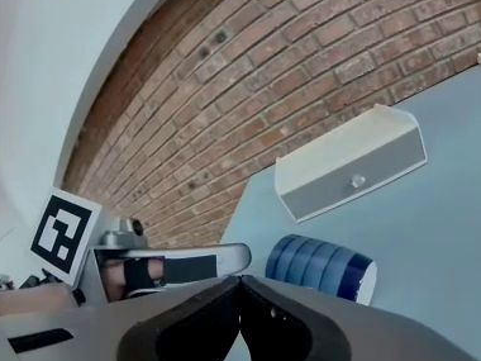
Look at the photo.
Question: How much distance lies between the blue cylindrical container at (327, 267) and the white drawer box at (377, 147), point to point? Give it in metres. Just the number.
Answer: 0.195

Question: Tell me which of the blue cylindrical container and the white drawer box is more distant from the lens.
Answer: white drawer box

